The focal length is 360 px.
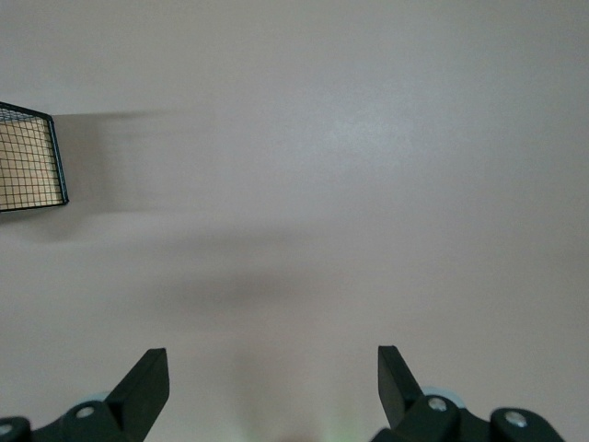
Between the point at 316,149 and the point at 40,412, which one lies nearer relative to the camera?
the point at 316,149

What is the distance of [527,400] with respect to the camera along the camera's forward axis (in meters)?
0.662

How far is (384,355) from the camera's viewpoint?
14.8cm

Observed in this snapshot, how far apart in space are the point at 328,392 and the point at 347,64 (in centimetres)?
59.2

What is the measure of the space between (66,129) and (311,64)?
439 millimetres

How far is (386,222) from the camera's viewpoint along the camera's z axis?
0.625 meters

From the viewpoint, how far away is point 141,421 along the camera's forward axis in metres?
0.125

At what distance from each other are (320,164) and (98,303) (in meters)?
0.485

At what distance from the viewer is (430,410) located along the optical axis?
101 millimetres

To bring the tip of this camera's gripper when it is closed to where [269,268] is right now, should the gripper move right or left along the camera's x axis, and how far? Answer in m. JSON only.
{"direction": "left", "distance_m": 0.039}

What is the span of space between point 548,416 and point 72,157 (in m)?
0.996

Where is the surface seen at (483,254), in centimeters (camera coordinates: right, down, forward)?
(33.1, 5.7, 62.8)

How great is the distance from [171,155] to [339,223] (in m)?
0.316

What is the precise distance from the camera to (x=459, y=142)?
603 mm

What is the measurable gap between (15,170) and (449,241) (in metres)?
0.741

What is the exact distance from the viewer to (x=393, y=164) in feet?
2.005

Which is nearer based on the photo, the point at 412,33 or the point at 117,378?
the point at 412,33

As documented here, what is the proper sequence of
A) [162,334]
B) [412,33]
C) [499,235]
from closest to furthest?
1. [412,33]
2. [499,235]
3. [162,334]

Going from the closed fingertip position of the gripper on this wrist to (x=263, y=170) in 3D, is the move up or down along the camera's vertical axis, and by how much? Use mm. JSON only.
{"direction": "up", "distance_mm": 149}

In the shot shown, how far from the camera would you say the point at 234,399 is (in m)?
0.679

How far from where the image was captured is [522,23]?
57.4 centimetres

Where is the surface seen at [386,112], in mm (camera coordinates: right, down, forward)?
(152, -185, 600)

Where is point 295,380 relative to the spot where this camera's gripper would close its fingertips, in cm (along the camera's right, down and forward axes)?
(0.9, 23.9, 50.7)

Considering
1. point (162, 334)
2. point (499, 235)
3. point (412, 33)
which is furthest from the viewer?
point (162, 334)

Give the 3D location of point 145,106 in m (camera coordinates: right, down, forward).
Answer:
(-0.259, -0.199, 0.608)

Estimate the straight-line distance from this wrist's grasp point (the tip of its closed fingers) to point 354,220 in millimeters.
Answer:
480

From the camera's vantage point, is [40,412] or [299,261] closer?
[299,261]
